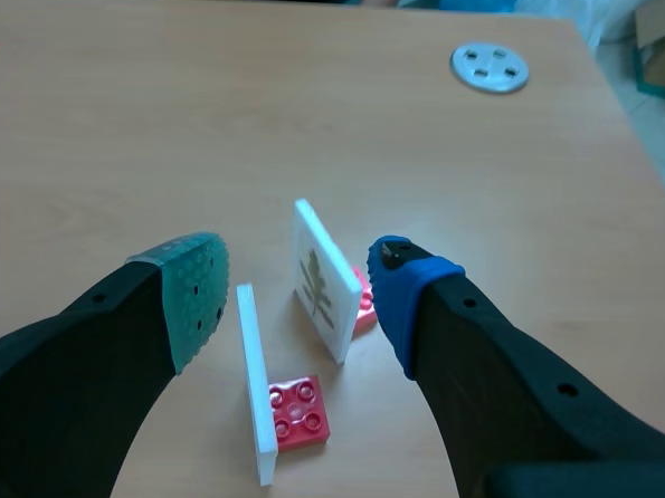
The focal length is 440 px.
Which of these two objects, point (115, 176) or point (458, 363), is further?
point (115, 176)

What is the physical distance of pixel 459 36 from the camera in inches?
18.26

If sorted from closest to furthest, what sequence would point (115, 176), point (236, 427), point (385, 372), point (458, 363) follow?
point (458, 363) < point (236, 427) < point (385, 372) < point (115, 176)

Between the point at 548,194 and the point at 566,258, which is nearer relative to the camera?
the point at 566,258

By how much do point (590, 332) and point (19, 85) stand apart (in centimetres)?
49.1

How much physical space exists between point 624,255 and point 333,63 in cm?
30.5

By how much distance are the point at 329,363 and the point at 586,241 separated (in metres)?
0.222

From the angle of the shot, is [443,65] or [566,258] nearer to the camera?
[566,258]

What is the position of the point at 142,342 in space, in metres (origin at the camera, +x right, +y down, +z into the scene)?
(-0.034, 0.016, 0.078)

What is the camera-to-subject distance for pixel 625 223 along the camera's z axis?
34.6cm

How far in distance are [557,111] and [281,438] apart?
15.04 inches

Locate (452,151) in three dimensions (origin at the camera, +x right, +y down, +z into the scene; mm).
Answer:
(103, -84, 372)

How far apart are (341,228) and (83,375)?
26.3 cm

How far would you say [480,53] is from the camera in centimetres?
44.4

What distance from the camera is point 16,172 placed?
322mm

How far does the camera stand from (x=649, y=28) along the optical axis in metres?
1.371

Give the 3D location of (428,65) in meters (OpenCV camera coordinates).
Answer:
(0.097, -0.185, 0.433)

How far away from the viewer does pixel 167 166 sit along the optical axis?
33.7 centimetres

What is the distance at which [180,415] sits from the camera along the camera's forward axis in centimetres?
24.6

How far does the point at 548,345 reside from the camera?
0.286 meters

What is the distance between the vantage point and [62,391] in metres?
0.060

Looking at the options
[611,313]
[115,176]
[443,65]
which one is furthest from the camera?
[443,65]

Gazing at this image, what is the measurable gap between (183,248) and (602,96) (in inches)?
18.99
